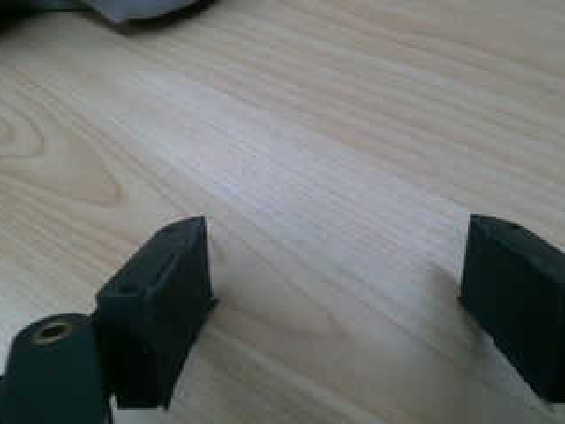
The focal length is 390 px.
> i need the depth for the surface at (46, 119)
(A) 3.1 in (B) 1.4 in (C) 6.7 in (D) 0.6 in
C
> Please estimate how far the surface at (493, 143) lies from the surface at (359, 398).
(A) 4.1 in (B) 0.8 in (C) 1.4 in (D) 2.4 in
A
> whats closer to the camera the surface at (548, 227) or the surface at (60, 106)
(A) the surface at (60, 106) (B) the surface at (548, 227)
B
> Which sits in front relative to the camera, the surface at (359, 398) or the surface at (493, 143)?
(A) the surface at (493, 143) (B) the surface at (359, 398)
B
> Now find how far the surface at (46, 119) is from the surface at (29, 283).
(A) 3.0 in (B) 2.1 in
A
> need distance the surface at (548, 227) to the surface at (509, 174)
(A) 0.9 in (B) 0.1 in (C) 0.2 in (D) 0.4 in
A
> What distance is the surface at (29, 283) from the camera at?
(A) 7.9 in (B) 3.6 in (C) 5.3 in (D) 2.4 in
C
